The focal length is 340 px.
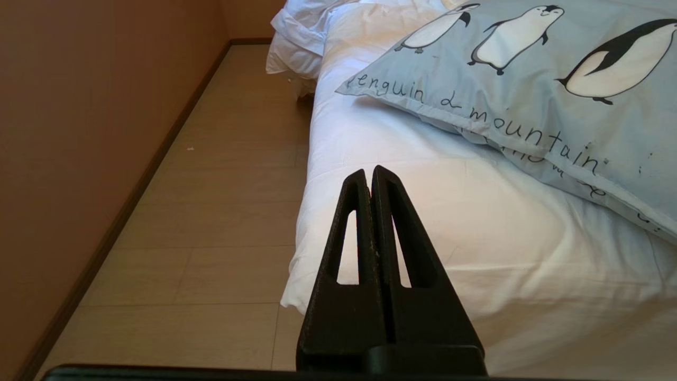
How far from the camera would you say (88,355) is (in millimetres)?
906

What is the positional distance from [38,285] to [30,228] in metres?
0.151

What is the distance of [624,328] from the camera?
37.9cm

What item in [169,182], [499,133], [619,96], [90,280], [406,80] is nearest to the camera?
[619,96]

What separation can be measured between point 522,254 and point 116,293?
1.130 metres

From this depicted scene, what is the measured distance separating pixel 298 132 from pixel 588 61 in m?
1.329

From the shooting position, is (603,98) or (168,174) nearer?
(603,98)

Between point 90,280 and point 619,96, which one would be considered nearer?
point 619,96

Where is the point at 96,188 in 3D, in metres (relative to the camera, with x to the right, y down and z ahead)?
(-0.786, -0.017, 1.094)

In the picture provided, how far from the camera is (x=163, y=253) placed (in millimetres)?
1128

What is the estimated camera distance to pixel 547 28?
406 millimetres

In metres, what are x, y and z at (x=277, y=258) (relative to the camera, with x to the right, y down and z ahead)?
(-0.198, 0.206, 1.099)

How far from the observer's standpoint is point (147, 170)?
4.485 ft

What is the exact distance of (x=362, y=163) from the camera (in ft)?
1.543

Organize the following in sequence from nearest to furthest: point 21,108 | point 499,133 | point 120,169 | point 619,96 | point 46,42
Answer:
point 619,96, point 499,133, point 21,108, point 46,42, point 120,169

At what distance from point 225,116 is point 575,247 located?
5.454 feet

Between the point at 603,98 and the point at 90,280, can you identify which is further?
the point at 90,280

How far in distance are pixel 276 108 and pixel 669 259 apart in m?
1.644

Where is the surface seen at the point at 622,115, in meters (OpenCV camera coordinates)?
(0.274, -0.076, 0.328)

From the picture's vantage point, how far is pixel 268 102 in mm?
1813

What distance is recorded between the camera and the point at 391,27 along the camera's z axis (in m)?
0.859

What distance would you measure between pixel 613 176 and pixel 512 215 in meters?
0.101

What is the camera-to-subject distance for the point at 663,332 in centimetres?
38.0
